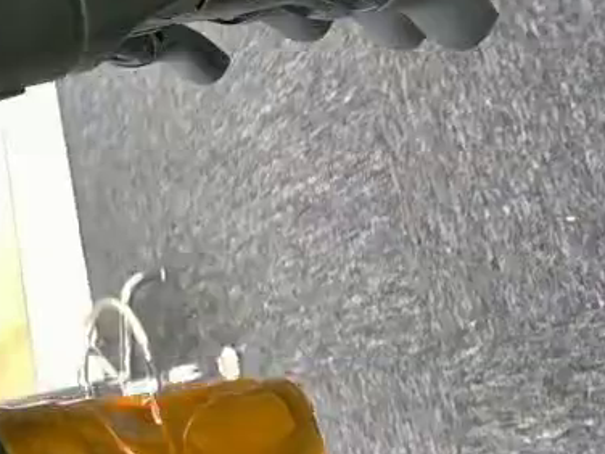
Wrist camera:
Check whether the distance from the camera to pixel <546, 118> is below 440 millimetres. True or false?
False.
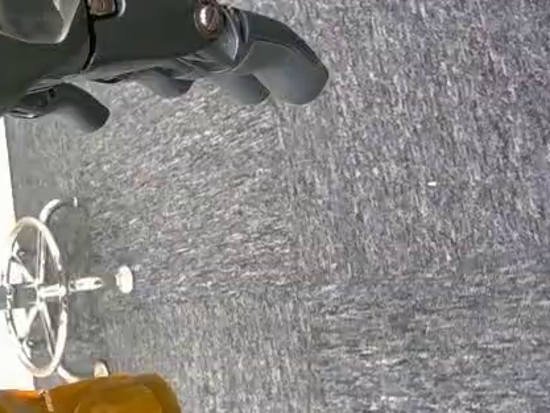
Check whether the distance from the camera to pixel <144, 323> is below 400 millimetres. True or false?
False.
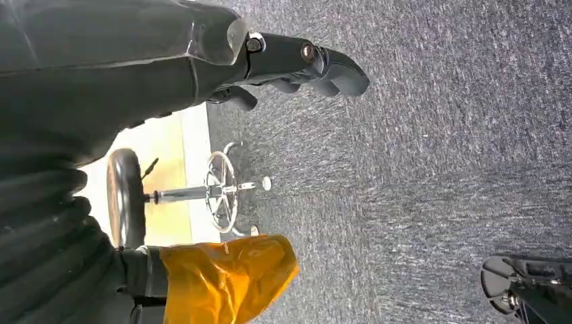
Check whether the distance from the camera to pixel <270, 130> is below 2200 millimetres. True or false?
True.
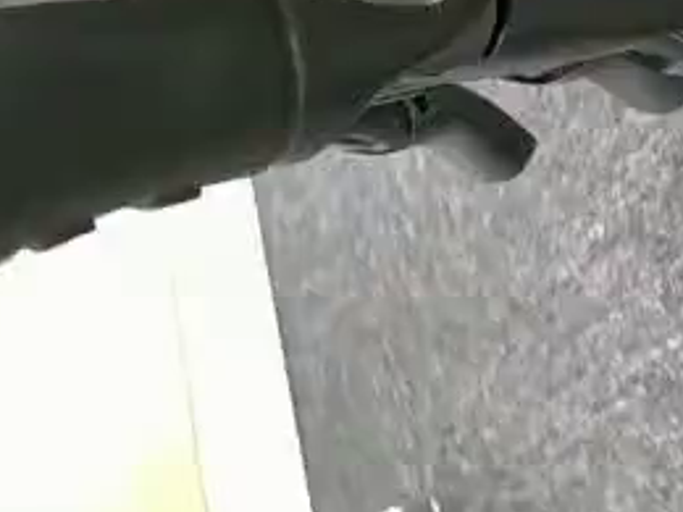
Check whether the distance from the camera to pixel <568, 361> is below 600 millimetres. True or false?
False.
